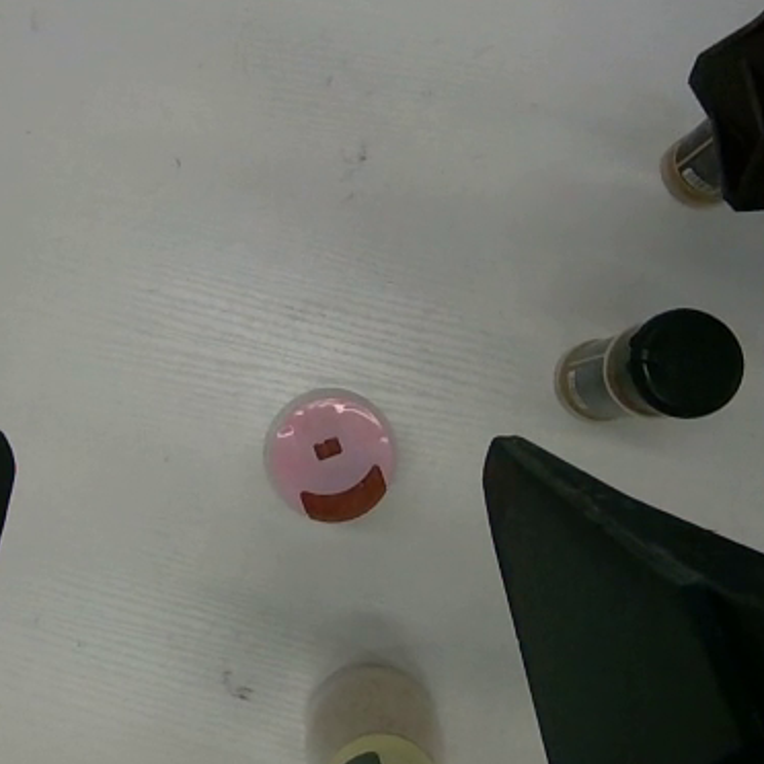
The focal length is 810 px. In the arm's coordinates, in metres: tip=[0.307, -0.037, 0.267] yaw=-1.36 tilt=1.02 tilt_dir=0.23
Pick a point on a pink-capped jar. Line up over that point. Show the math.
Pink-capped jar: at (331, 456)
Where the gripper would land: (273, 459)
Gap right in the picture ~ 0.022 m
Gap up in the picture ~ 0.000 m
Picture right, in the arm's axes = (cos(yaw), sin(yaw)) = (cos(-1.36), sin(-1.36)) = (0.209, -0.978)
Picture up, in the arm's axes = (-sin(yaw), cos(yaw)) = (0.978, 0.209)
Move = gap right * picture right + gap up * picture up = 0.022 * (0.209, -0.978) + 0.000 * (0.978, 0.209) = (0.005, -0.022) m
Target = tip + move = (0.307, -0.037) + (0.005, -0.022) = (0.312, -0.059) m
Length of the move = sqrt(0.005**2 + (-0.022)**2) = 0.023 m
Already lined up (within 0.02 m)? 0.023 >= 0.02, so no
